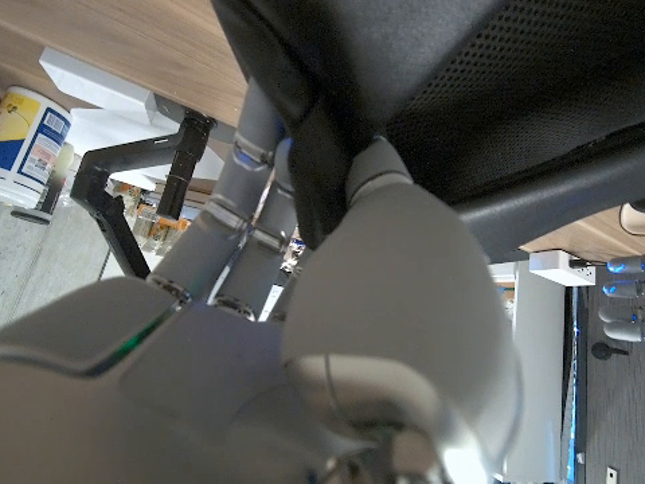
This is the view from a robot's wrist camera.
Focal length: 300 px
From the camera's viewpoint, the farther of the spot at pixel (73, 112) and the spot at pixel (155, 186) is the spot at pixel (155, 186).
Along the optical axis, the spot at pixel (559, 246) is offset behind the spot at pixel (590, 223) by 131 millimetres.
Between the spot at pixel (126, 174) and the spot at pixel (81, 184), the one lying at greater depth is the spot at pixel (126, 174).
